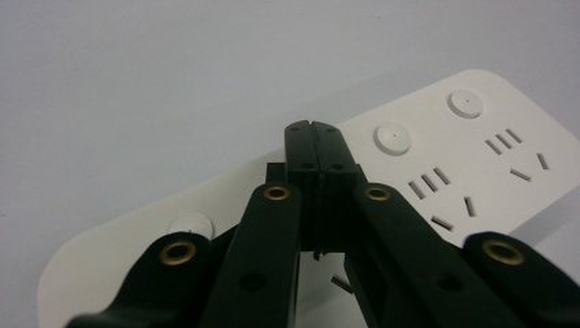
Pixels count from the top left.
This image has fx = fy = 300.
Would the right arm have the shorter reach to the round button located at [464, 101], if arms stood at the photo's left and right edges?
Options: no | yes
yes

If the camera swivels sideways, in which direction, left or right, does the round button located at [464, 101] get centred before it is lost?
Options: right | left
right

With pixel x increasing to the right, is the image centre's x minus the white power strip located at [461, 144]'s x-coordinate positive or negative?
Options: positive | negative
negative

